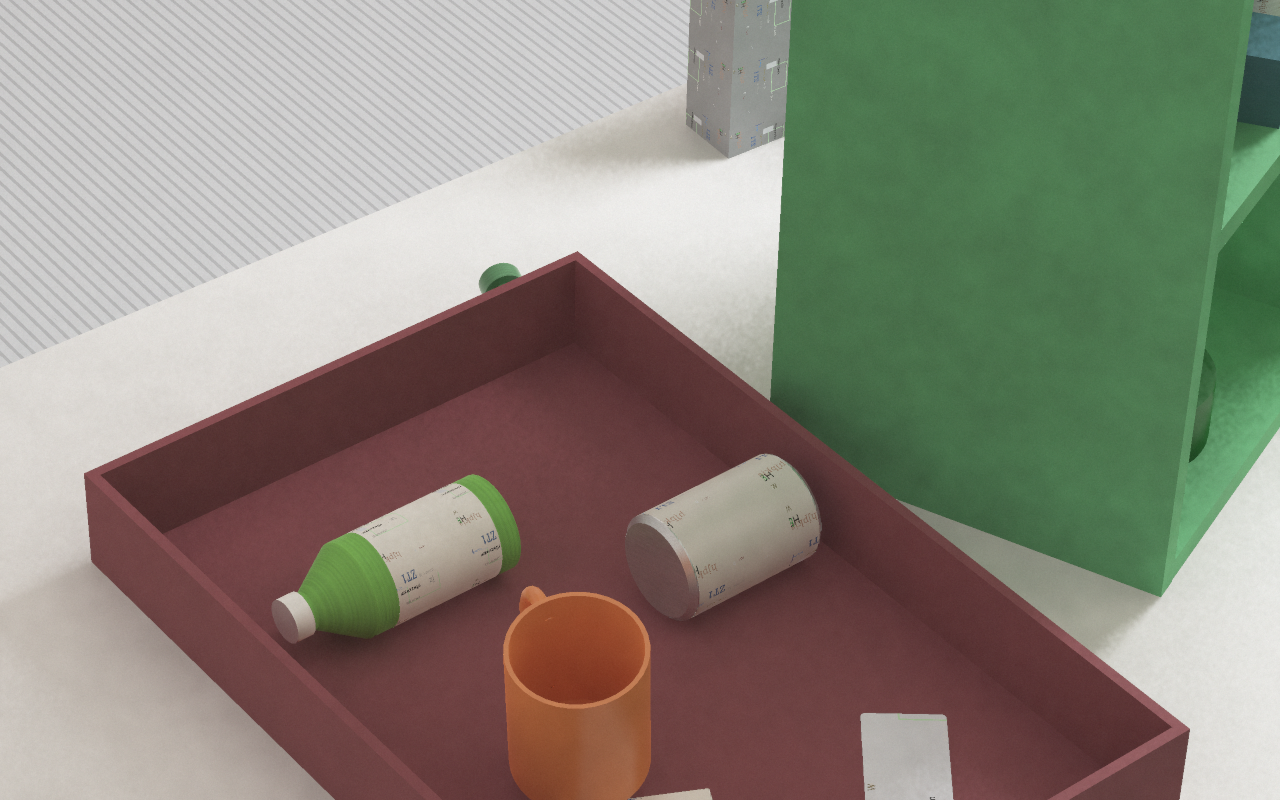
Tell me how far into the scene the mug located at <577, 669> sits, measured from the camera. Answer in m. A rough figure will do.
Approximately 2.4 m

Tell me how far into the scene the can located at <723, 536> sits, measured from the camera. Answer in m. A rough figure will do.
Approximately 2.5 m

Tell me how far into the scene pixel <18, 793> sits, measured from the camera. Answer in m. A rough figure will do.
Approximately 2.4 m

